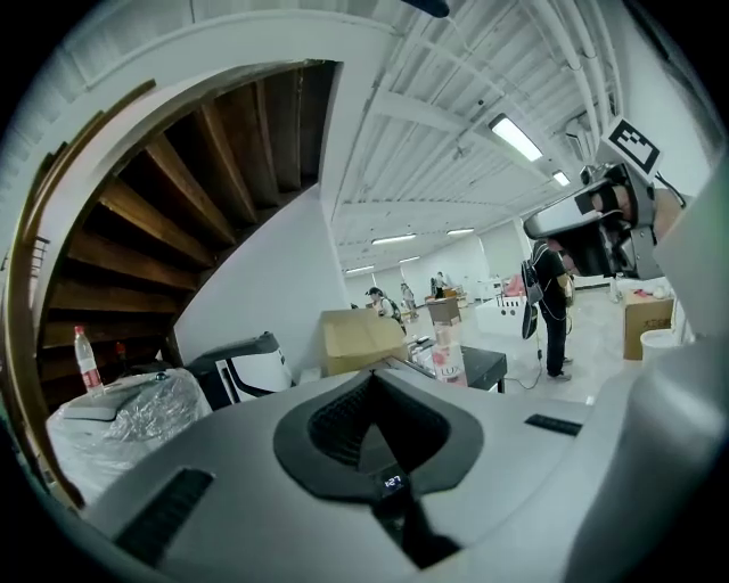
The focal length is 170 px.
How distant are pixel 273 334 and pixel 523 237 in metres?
6.72

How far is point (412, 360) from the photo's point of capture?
1.20 m

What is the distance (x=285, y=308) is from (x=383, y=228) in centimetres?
299.6

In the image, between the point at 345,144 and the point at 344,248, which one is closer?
the point at 345,144

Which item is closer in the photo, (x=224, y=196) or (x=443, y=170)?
(x=224, y=196)

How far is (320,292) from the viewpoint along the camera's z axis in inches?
64.51

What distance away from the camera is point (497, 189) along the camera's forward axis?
2772mm

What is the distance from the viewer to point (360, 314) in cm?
167.4

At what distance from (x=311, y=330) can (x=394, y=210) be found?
93.95 inches

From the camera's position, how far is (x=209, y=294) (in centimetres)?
121.1

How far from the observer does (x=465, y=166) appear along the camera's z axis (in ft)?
6.53

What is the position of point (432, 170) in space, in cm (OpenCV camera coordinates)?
(90.9, -165.6, 200.9)

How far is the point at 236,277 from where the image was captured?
51.99 inches

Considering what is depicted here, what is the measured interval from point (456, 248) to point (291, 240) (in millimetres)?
5944

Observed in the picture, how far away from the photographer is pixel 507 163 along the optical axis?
1.89 m

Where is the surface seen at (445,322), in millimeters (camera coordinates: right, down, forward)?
(2257, 949, 4575)

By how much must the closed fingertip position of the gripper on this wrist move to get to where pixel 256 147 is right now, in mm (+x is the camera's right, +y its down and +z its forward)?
(-673, -917, 644)

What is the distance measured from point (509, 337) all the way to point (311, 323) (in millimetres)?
3465

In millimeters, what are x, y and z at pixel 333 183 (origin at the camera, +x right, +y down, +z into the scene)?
(-338, -1074, 1563)

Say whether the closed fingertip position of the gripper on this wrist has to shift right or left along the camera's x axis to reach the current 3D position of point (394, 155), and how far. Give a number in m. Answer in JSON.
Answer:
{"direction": "right", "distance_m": 0.305}

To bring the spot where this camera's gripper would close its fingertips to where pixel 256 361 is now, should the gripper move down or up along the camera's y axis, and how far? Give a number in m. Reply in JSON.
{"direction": "down", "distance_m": 0.407}

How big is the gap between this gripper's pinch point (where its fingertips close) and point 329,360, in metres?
0.97

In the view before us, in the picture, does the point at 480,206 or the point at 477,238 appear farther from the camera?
the point at 477,238

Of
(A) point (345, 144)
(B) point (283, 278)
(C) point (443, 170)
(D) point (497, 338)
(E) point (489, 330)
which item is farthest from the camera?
(E) point (489, 330)

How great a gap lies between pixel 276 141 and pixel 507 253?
659.5 centimetres

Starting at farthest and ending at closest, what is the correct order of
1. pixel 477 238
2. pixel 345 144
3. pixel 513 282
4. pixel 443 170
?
pixel 477 238 → pixel 513 282 → pixel 443 170 → pixel 345 144

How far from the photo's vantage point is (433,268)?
6.16 meters
